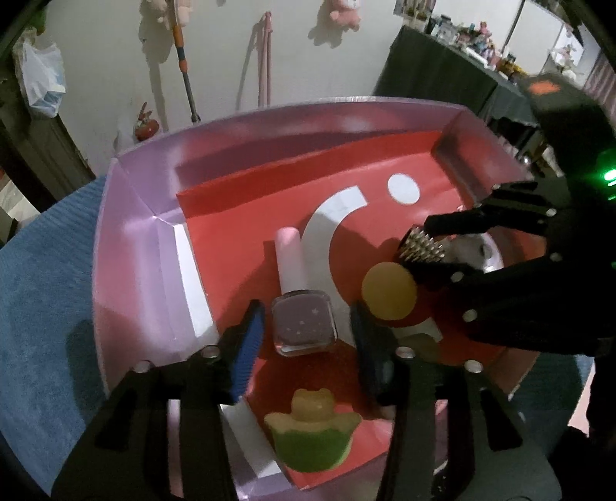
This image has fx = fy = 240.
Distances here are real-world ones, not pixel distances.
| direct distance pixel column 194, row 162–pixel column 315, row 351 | 139 mm |
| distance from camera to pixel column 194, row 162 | 139 mm |
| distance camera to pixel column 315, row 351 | 121 mm |
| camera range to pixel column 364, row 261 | 164 mm |
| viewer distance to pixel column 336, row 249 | 166 mm |
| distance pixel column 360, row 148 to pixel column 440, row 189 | 93 mm |
